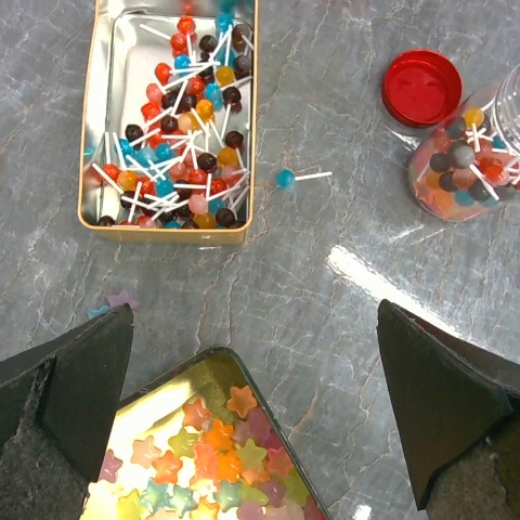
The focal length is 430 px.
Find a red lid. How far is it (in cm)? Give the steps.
Pixel: (421, 83)
Edge pixels: (382, 88), (462, 88)
Span in the image = 462 - 382 = 80 px
Real span ~ 6.7 cm
Depth = focal length * real span / span in the image = 430 * 6.7 / 80 = 36.0 cm
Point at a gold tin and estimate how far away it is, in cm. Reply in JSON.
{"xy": [120, 48], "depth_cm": 34.0}
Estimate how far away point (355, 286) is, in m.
0.330
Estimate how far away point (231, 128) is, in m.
0.336
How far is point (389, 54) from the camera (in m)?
0.359
